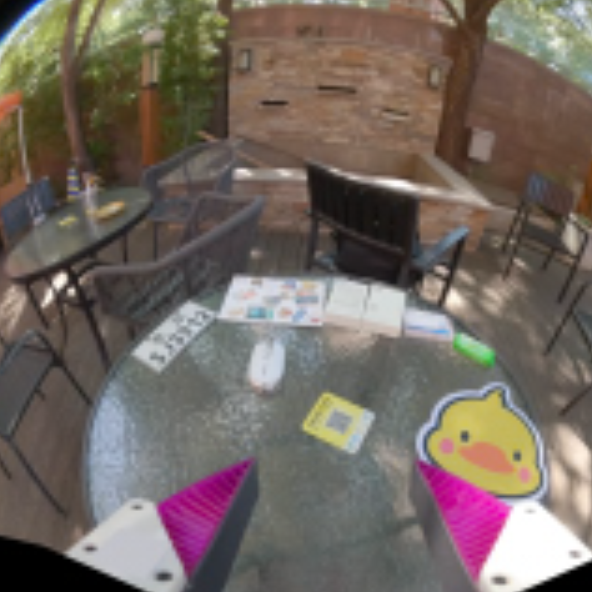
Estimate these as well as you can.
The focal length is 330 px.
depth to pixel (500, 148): 12 feet
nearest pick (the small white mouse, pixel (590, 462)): the small white mouse
